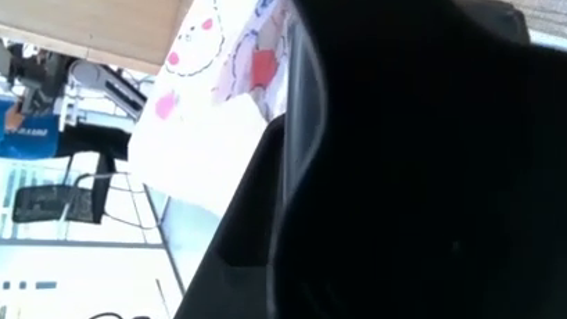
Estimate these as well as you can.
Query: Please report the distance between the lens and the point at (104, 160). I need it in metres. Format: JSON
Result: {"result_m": 3.03}
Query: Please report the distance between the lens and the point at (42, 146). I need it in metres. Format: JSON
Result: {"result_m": 2.83}
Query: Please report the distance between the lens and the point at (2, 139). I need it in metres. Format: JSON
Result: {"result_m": 2.86}
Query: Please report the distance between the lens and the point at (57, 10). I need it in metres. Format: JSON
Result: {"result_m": 0.69}
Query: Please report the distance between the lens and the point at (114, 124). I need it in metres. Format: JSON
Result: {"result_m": 2.92}
